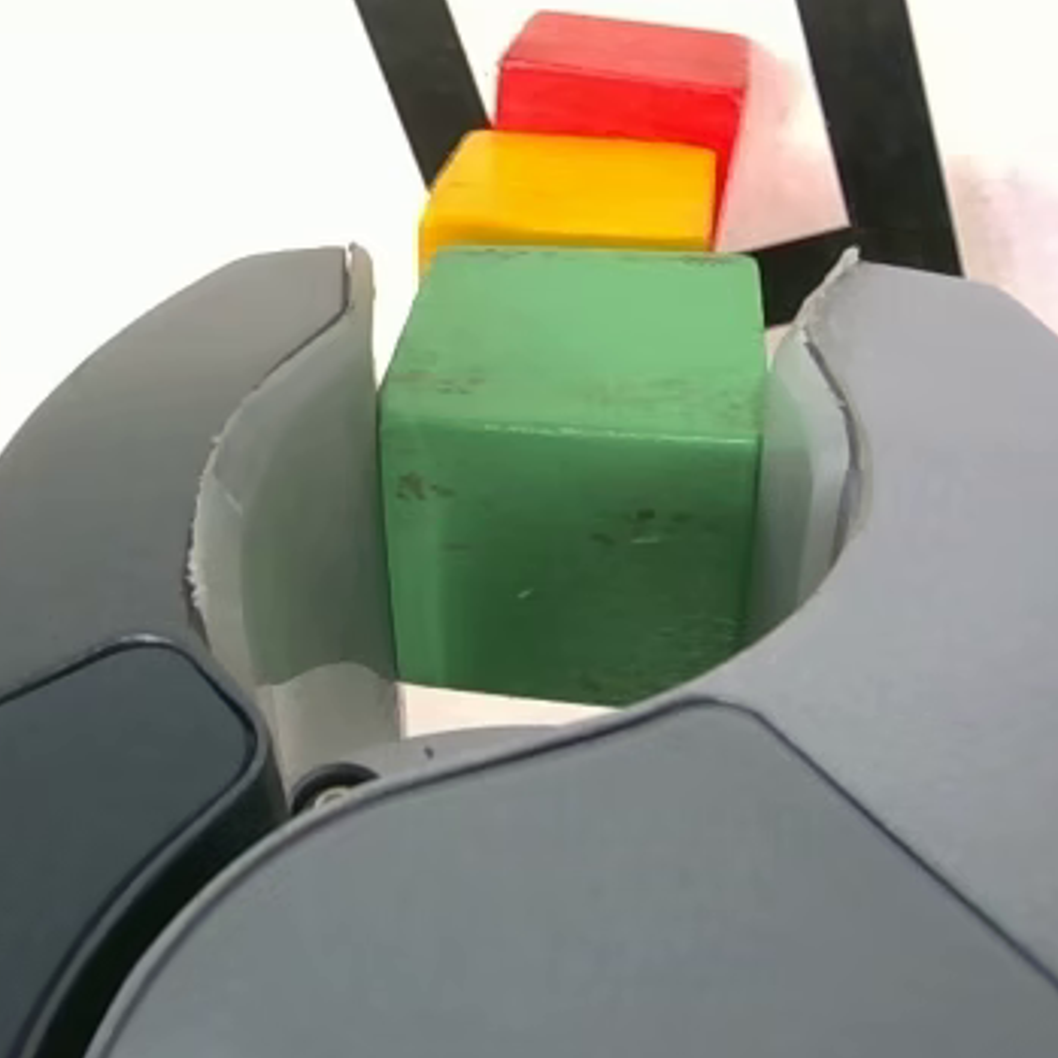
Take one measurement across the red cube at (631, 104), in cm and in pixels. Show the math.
Real size: about 3.9 cm
Opposite edges: (501, 76), (738, 128)
Apparent size = sqrt((738 - 501)^2 + (128 - 76)^2) = 243 px
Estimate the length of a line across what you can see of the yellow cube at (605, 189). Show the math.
Real size: about 4.3 cm
Opposite edges: (428, 201), (712, 183)
Apparent size = sqrt((712 - 428)^2 + (201 - 183)^2) = 285 px
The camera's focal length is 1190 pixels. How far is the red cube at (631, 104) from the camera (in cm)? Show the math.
Distance from the camera = focal length * real size / apparent size = 1190 * 3.9 / 243 = 19.1 cm
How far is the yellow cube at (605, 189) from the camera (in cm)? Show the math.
Distance from the camera = focal length * real size / apparent size = 1190 * 4.3 / 285 = 18.0 cm
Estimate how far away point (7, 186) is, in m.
0.279
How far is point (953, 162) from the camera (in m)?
0.221
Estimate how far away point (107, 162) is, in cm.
26.8
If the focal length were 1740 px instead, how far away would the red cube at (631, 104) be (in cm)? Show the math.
Distance from the camera = focal length * real size / apparent size = 1740 * 3.9 / 243 = 27.9 cm
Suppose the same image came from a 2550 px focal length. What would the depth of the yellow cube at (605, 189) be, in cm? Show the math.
Distance from the camera = focal length * real size / apparent size = 2550 * 4.3 / 285 = 38.5 cm
